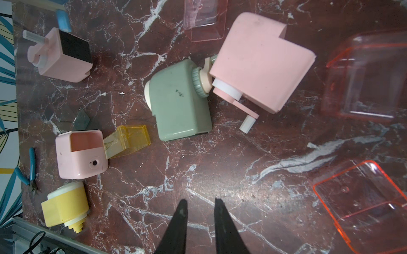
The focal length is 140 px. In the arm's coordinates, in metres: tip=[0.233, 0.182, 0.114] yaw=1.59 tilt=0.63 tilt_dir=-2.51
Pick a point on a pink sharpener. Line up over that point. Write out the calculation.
Pink sharpener: pixel (81, 154)
Going straight down, the gripper lands at: (231, 169)
Offset right in the picture ~ -0.242 m
Offset up in the picture ~ 0.011 m
Picture right, in the arm's axes = (cos(yaw), sin(yaw)) = (cos(1.59), sin(1.59)) = (-0.019, 1.000)
Picture up, in the arm's axes = (-sin(yaw), cos(yaw)) = (-1.000, -0.019)
Move = offset right * picture right + offset up * picture up = -0.242 * (-0.019, 1.000) + 0.011 * (-1.000, -0.019) = (-0.006, -0.242) m
New position = tip + move = (0.233, 0.182) + (-0.006, -0.242) = (0.227, -0.060) m
Length of the move = sqrt((-0.006)**2 + (-0.242)**2) = 0.242 m
Already lined up (within 0.02 m)? 0.242 >= 0.02, so no
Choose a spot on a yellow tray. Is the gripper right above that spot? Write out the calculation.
Yellow tray: pixel (127, 141)
Going straight down, the gripper lands at: (231, 169)
Offset right in the picture ~ -0.137 m
Offset up in the picture ~ 0.034 m
Picture right, in the arm's axes = (cos(yaw), sin(yaw)) = (cos(1.59), sin(1.59)) = (-0.019, 1.000)
Picture up, in the arm's axes = (-sin(yaw), cos(yaw)) = (-1.000, -0.019)
Move = offset right * picture right + offset up * picture up = -0.137 * (-0.019, 1.000) + 0.034 * (-1.000, -0.019) = (-0.031, -0.138) m
New position = tip + move = (0.233, 0.182) + (-0.031, -0.138) = (0.202, 0.044) m
Length of the move = sqrt((-0.031)**2 + (-0.138)**2) = 0.141 m
Lined up (within 0.02 m)? 0.141 >= 0.02, so no
